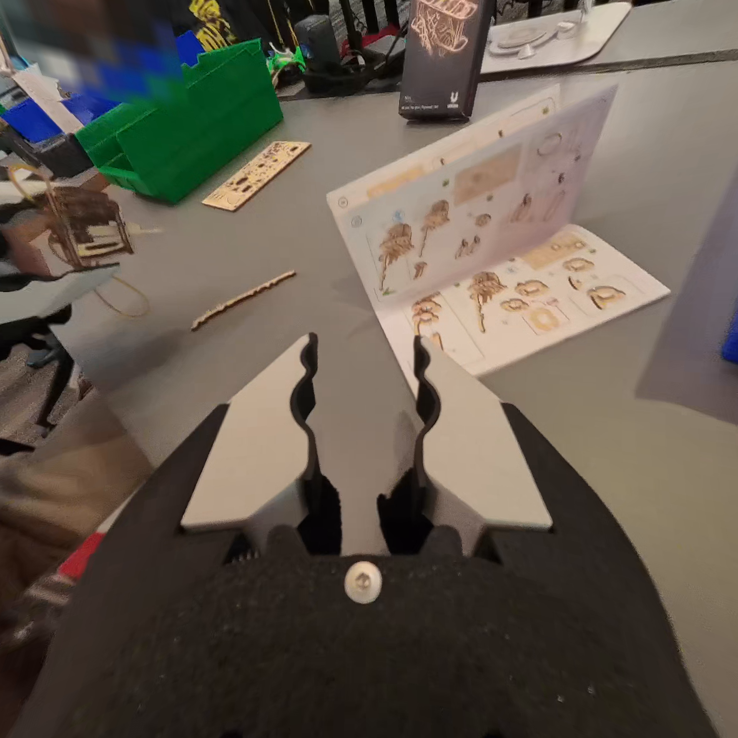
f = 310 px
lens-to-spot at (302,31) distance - 0.531 m.
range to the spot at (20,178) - 0.198 m.
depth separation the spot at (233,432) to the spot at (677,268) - 0.113 m.
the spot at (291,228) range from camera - 0.359 m.
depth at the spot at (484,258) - 0.233 m.
